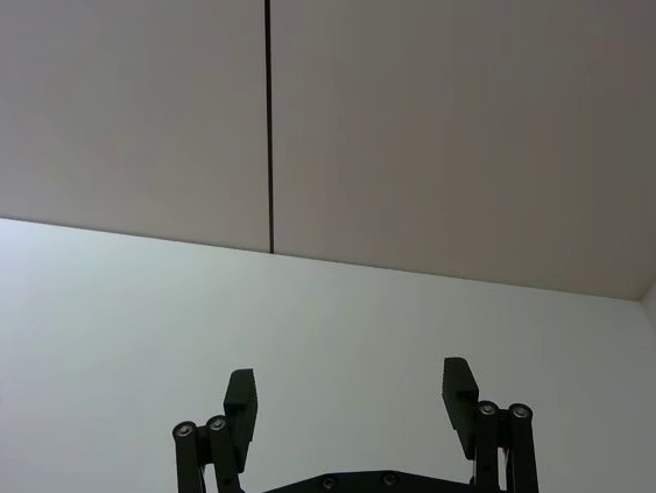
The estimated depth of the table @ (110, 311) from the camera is 446 millimetres.
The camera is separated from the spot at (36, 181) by 496 millimetres.
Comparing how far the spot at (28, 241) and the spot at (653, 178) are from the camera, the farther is the spot at (28, 241).
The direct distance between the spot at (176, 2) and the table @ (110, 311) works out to 283 millimetres.
